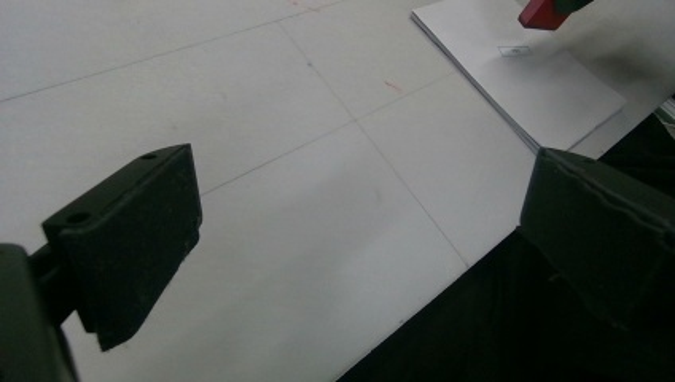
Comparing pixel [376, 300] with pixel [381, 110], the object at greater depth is pixel [381, 110].
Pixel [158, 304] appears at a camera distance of 0.147 m.
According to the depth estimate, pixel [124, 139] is 0.174 m from the camera.
